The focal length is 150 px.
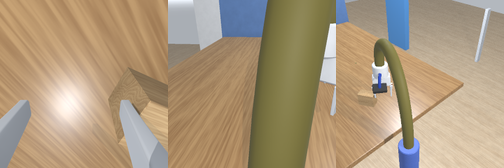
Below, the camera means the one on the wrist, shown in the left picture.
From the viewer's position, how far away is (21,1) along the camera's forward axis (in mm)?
139

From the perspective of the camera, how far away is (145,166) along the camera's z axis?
68mm

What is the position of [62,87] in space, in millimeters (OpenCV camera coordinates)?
(-25, 4, 178)

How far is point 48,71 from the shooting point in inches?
6.68

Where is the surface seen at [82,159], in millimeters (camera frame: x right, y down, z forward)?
(-2, 115, 233)

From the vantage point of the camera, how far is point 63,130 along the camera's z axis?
0.208 meters

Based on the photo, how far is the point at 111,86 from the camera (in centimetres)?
17.6

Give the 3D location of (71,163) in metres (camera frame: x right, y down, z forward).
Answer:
(-0.020, 0.123, 0.238)

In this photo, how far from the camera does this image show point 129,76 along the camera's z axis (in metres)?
0.152

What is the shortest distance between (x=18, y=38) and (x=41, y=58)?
0.095 feet

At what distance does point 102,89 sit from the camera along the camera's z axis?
0.586ft

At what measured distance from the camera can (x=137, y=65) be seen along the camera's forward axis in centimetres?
16.5

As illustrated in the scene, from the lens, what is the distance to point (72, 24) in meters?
0.147

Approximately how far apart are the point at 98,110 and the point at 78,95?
0.033 m
